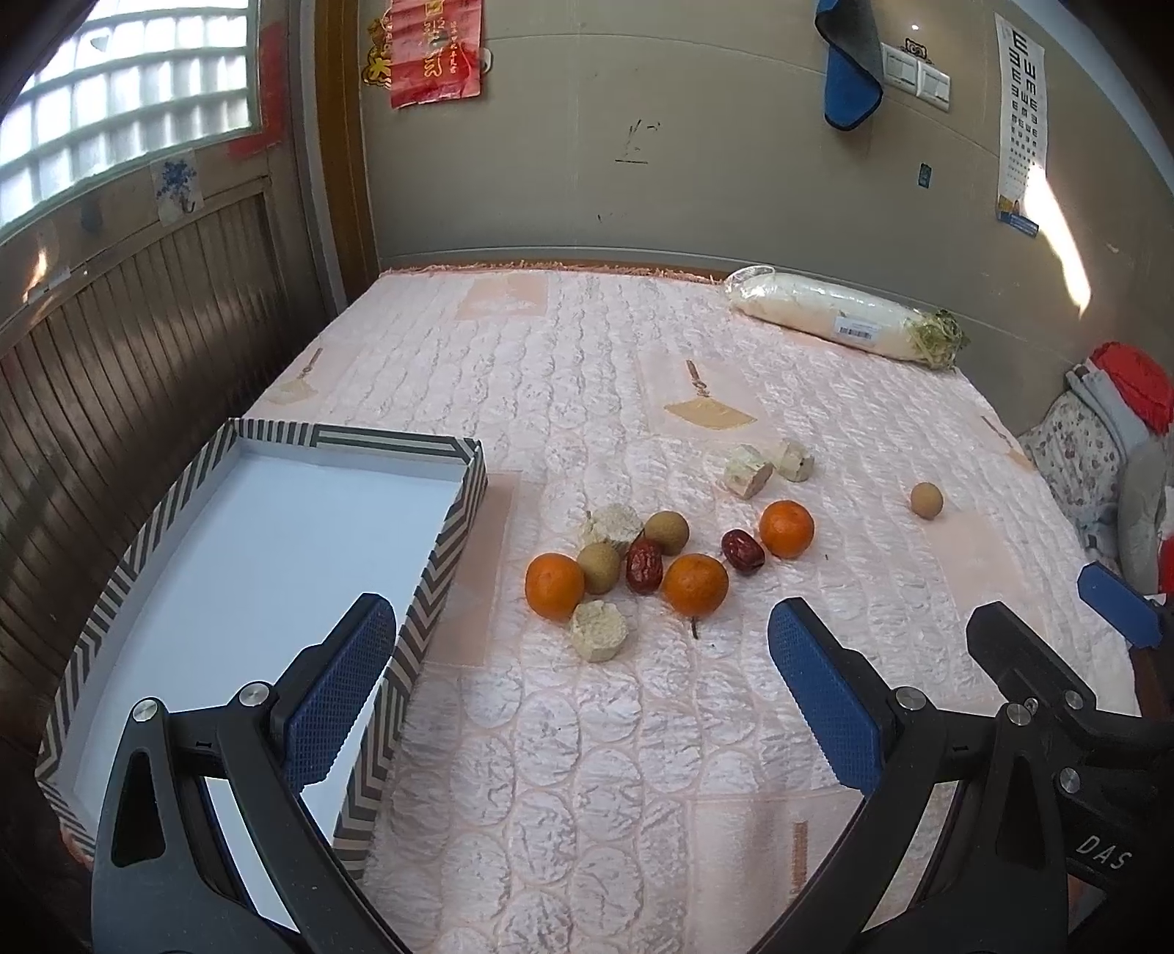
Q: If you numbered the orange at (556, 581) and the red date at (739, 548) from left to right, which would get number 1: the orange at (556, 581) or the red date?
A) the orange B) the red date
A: A) the orange
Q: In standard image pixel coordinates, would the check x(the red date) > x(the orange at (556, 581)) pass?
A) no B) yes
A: B) yes
